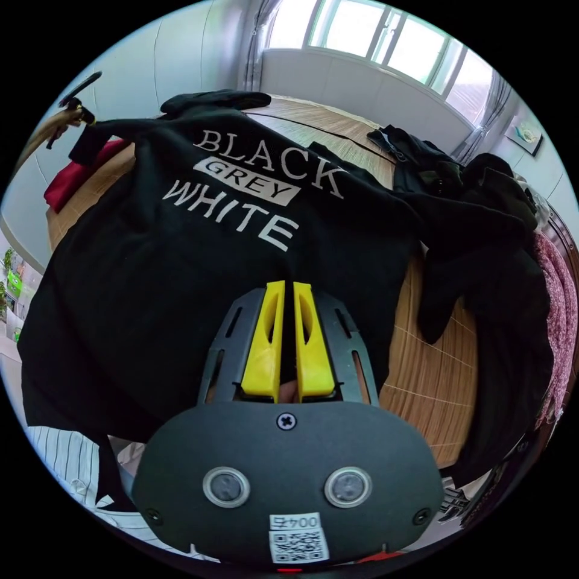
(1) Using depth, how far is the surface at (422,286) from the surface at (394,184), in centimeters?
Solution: That's roughly 30.0 centimeters.
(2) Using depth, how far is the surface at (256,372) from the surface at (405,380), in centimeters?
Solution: That's roughly 19.4 centimeters.
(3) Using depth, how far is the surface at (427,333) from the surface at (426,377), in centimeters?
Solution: That's roughly 6.1 centimeters.
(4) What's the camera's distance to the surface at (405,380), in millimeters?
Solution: It's 158 millimeters away.
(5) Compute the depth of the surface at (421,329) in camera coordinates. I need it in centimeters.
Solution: Close to 18.9 centimeters.
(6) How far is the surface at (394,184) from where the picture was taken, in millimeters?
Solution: About 331 millimeters from the camera.
